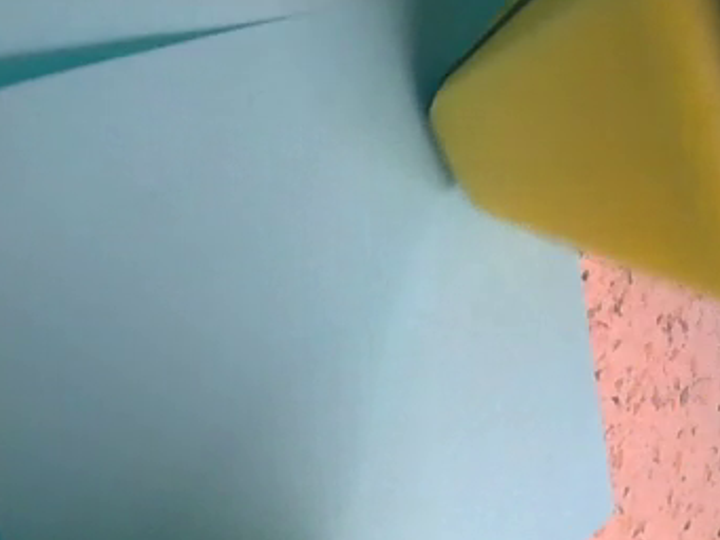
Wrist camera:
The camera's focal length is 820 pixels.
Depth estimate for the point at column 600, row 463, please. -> 13.2 centimetres
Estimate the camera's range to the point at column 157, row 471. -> 7.4 centimetres
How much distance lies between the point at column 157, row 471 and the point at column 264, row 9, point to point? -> 4.5 centimetres
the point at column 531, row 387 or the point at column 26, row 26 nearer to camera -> the point at column 26, row 26
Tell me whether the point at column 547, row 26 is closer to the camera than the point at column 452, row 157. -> yes
